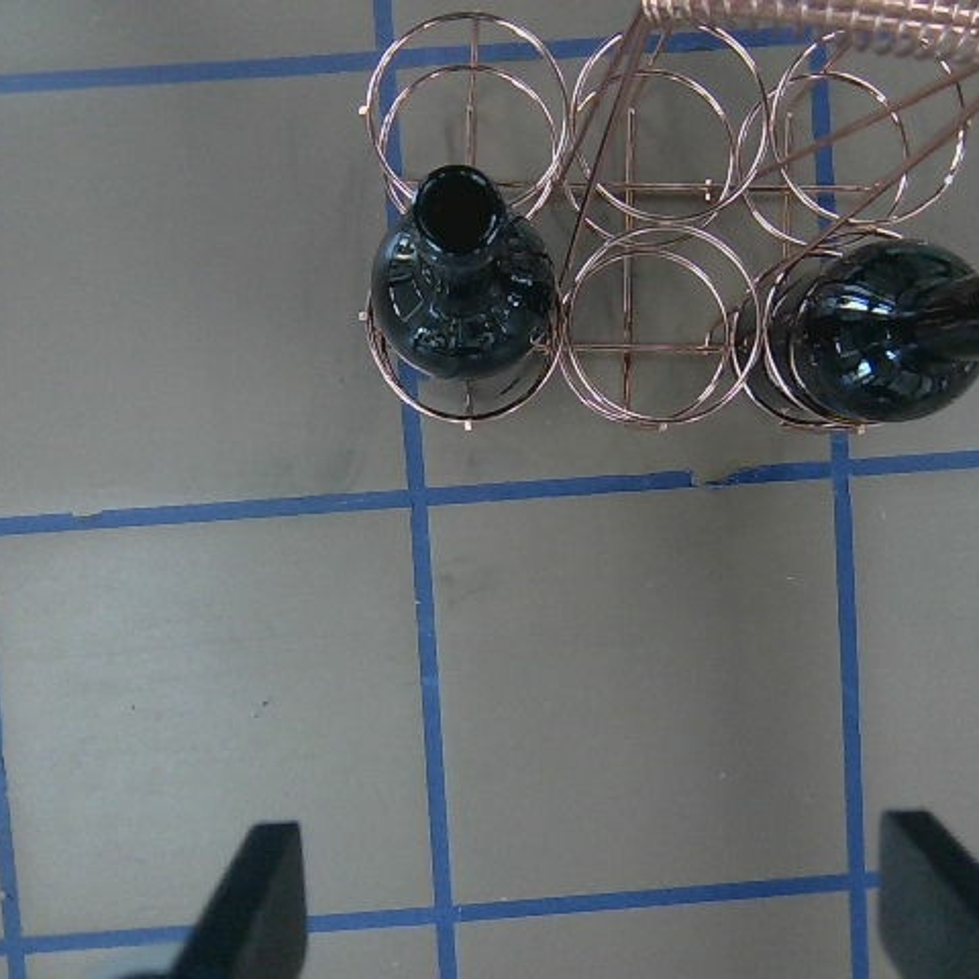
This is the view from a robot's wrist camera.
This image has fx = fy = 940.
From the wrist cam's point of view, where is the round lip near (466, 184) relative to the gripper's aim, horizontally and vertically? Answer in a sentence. Aligning the claw with the round lip near (466, 184) in the gripper frame takes 26 mm left and 135 mm up.
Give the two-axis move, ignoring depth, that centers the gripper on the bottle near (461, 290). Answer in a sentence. The end effector points straight at the bottle near (461, 290) after shifting 30 mm left and 111 mm up.
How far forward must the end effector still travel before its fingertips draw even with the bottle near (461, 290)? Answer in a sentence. To be level with the bottle near (461, 290), the gripper must still advance 171 mm.
